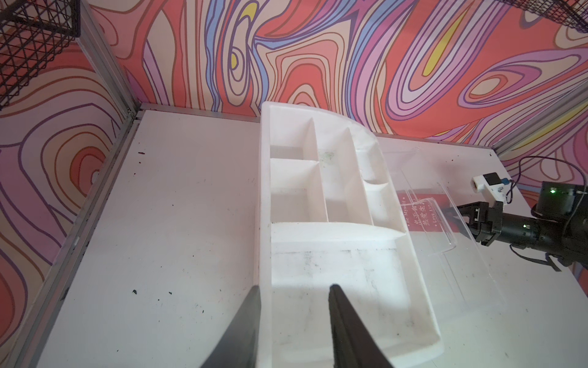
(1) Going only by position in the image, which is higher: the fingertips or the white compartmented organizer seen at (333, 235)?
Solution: the white compartmented organizer seen at (333, 235)
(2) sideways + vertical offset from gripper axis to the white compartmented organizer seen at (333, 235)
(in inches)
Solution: 1.6 in right and 2.3 in down
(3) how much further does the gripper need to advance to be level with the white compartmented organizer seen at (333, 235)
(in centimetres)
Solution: around 10.7 cm
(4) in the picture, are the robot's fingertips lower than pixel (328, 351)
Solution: no
